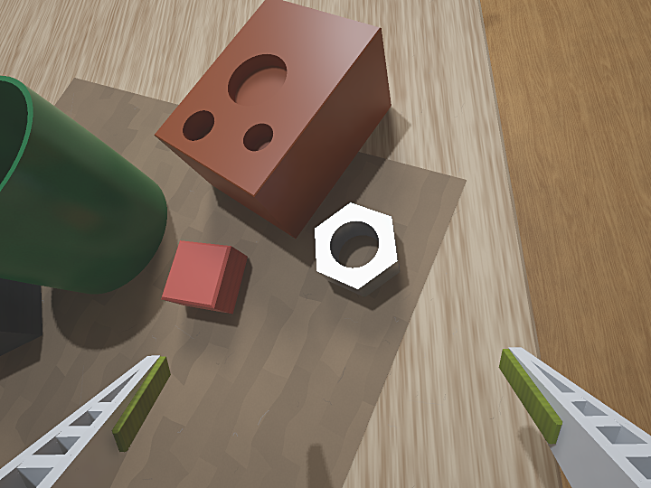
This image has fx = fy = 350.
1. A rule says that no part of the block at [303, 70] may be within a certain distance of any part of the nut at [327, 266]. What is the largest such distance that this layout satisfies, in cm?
1.6
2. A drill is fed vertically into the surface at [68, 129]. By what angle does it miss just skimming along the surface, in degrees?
1
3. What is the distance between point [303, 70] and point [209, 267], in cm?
11.0
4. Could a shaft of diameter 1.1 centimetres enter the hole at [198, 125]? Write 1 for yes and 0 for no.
1
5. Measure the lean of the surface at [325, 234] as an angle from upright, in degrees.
89
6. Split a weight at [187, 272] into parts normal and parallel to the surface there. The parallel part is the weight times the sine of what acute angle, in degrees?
0
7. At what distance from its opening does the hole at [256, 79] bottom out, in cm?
0.8
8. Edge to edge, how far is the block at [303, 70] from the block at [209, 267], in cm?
2.4
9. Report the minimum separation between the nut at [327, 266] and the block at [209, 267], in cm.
4.7
